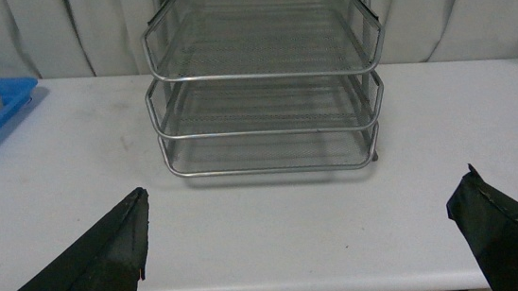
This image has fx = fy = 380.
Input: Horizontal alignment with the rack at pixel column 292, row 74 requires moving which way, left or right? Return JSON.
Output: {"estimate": "right"}
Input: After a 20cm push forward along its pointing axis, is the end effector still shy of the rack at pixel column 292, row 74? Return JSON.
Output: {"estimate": true}
